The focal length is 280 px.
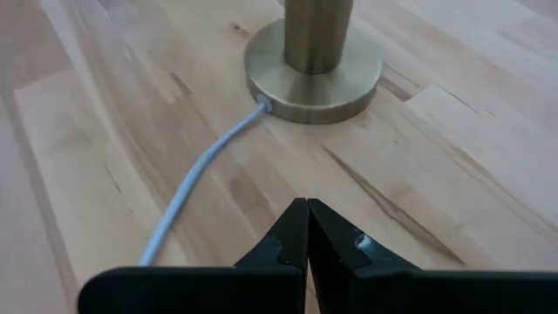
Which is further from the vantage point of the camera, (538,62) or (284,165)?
(538,62)

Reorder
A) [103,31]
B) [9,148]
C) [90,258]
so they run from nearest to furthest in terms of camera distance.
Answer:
[90,258] < [9,148] < [103,31]

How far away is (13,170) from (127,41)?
12.2 centimetres

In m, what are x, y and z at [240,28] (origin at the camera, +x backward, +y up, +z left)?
(-0.230, 0.106, 0.033)

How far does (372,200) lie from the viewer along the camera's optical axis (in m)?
0.155

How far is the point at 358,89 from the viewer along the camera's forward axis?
0.597 ft

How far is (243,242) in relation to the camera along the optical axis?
0.144 metres

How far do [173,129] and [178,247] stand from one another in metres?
0.075

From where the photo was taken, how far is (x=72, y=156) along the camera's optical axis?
16.9 centimetres

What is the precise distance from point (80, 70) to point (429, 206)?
0.253 m

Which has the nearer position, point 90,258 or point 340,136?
point 90,258

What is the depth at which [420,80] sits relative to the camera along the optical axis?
201mm

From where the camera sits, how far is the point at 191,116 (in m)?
0.184

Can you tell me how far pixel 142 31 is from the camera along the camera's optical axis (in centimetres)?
22.8

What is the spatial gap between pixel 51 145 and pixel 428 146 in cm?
23.4

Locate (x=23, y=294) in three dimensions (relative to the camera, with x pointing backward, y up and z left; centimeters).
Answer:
(-13.1, -6.4, 12.1)

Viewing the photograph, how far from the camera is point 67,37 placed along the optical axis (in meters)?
0.225

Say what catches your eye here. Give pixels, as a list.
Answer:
- white cord (187, 182)
